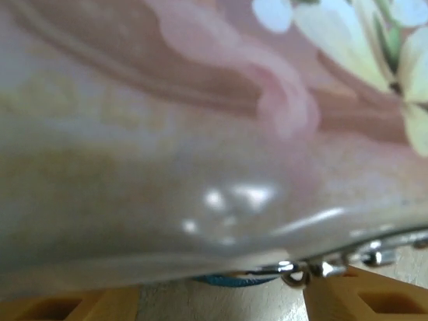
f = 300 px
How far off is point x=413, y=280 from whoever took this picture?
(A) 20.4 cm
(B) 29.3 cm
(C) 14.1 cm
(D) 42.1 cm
C
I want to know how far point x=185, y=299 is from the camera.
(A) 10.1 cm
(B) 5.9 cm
A
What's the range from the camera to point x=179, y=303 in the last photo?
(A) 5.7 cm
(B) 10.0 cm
B
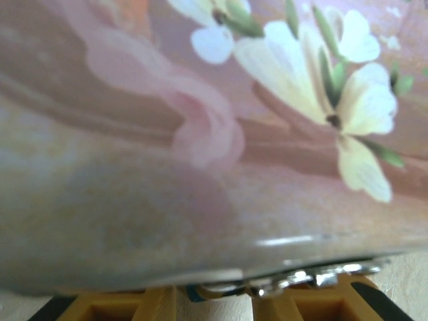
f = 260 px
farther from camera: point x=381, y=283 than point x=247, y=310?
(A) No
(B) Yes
B
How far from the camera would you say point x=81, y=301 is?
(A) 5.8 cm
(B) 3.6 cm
A
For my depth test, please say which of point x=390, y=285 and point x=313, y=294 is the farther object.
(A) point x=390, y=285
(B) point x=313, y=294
A
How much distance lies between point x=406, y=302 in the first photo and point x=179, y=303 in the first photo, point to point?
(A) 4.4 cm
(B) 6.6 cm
B
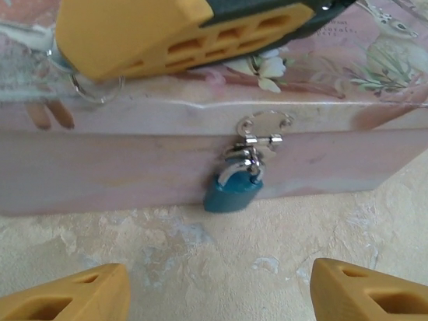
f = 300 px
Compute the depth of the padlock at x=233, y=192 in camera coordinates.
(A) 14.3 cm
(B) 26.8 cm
A
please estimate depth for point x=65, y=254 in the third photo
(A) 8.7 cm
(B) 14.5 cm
B
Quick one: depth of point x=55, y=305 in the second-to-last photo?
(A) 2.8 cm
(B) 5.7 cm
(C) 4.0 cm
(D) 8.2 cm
B
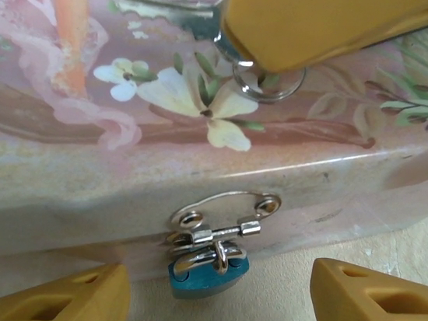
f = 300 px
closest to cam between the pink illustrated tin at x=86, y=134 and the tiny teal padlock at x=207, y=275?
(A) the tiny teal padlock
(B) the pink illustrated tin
B
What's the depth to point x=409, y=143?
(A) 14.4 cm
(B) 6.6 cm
B
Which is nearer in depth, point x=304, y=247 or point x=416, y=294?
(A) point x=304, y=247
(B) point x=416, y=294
B
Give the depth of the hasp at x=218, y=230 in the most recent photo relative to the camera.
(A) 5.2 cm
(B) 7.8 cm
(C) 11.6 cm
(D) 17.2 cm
B
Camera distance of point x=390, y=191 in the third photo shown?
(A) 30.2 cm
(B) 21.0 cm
B
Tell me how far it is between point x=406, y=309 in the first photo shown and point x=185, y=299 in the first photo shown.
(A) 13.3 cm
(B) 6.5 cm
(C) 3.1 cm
B
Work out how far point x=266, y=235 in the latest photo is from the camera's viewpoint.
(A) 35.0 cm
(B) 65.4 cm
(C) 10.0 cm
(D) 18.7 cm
C
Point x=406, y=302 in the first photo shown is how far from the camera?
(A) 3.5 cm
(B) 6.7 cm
B
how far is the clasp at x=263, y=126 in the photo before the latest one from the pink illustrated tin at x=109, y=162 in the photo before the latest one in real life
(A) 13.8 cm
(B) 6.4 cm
B
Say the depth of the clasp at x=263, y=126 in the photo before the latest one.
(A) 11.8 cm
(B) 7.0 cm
A
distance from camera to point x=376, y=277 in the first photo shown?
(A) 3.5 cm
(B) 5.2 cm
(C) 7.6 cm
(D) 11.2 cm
C
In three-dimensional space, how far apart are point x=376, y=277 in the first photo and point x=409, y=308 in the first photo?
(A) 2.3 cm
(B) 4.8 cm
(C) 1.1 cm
C
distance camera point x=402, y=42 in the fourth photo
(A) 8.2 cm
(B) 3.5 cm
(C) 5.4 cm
A
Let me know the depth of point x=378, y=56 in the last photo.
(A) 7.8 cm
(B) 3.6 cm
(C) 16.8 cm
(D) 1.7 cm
A
